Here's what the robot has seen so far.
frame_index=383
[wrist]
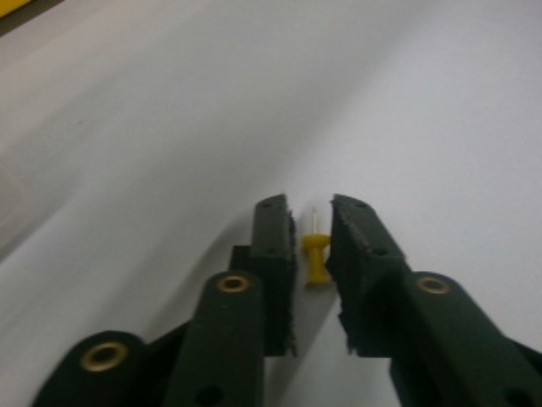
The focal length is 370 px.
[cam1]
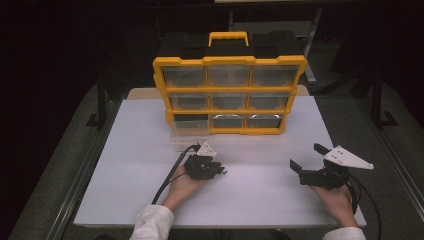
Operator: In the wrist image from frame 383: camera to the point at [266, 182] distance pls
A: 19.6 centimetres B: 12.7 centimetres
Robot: B
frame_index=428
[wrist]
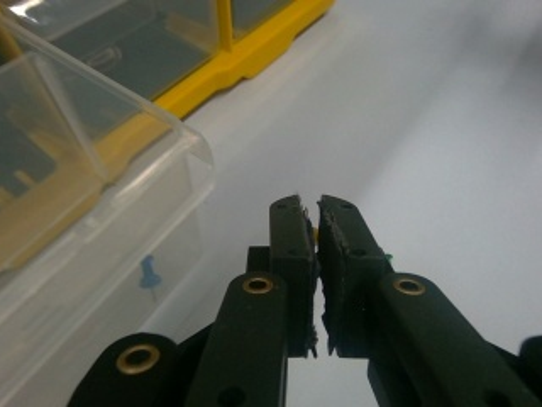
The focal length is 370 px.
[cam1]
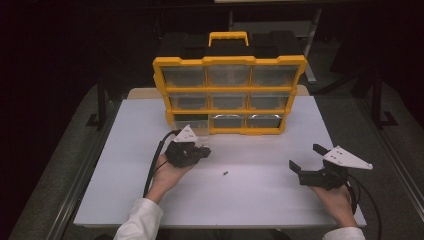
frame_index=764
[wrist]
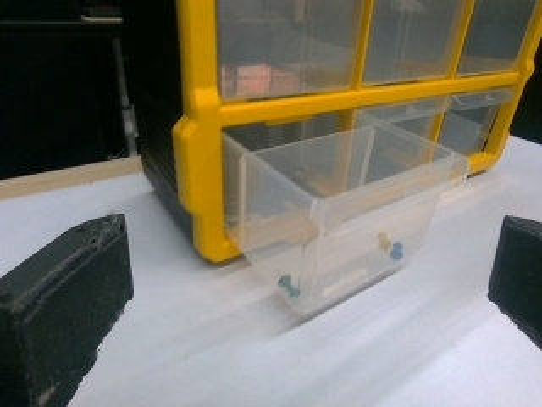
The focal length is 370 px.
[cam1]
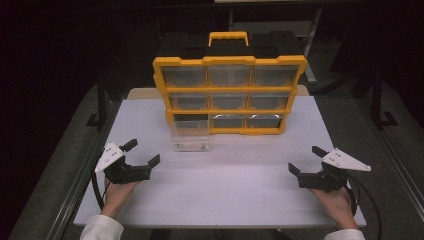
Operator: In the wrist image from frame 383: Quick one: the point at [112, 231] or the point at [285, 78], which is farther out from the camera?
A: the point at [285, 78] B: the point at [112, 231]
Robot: A
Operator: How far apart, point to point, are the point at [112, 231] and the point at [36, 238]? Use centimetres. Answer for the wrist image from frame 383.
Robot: 2.2 centimetres.
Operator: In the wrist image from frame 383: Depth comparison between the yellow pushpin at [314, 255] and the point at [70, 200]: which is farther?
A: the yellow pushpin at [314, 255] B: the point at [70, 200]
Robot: B
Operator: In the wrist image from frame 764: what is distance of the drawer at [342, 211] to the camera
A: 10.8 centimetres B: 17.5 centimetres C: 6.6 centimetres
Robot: B
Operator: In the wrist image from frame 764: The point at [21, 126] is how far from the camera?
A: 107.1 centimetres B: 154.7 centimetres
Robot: A
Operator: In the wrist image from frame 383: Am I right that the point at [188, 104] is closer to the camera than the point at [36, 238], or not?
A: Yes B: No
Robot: B
